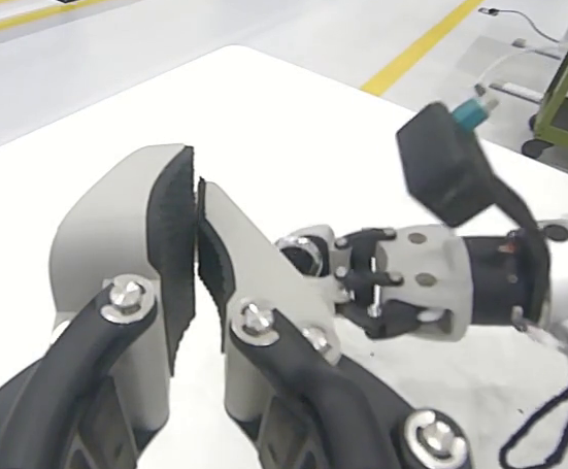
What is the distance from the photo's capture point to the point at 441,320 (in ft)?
1.05

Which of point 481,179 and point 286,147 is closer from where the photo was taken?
point 481,179

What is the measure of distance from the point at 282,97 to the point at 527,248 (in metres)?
0.47

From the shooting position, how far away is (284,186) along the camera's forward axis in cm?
54.6

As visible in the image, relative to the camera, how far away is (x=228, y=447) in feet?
1.08

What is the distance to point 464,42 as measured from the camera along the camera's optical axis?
2744mm

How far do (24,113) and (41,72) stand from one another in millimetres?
300

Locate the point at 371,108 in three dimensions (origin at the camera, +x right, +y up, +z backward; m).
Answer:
(0.124, 0.179, -0.712)

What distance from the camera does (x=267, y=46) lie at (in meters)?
2.30

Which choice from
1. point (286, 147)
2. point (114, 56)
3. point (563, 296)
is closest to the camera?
point (563, 296)

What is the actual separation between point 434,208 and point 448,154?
0.03 m

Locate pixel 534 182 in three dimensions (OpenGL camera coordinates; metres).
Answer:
(0.301, 0.063, -0.632)

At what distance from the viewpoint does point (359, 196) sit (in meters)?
0.56

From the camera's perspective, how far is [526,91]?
2365 mm

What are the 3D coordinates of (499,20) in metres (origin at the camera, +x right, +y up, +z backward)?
(1.327, 1.319, -3.098)

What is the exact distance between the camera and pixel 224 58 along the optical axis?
29.57 inches

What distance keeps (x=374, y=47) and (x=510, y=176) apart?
2070 mm

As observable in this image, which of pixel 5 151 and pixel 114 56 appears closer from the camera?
pixel 5 151

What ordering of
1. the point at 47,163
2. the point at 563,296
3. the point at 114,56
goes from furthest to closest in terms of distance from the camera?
the point at 114,56
the point at 47,163
the point at 563,296

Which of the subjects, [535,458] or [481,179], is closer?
[481,179]

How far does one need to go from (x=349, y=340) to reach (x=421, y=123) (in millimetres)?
203

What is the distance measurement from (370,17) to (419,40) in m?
0.34

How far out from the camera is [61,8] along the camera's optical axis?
2.18 m
